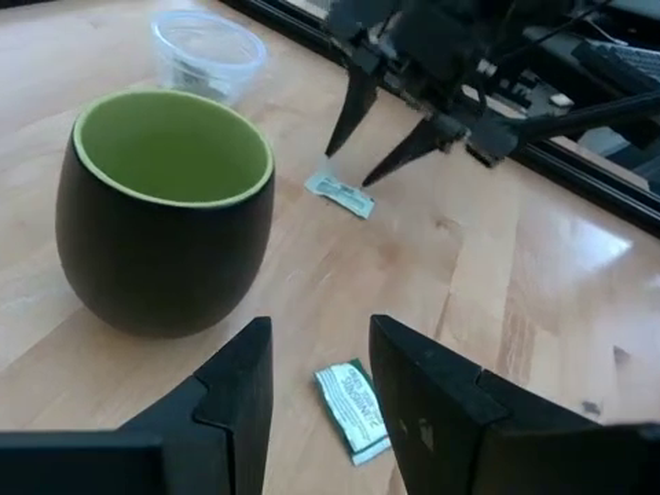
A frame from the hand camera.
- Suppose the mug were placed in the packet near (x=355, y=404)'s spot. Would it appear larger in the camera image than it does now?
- no
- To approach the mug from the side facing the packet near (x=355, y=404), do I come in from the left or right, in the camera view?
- right
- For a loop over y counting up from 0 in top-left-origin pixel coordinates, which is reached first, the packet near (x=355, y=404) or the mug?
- the mug
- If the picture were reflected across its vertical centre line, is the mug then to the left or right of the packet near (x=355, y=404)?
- right
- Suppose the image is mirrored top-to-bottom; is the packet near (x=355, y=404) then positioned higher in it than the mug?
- yes
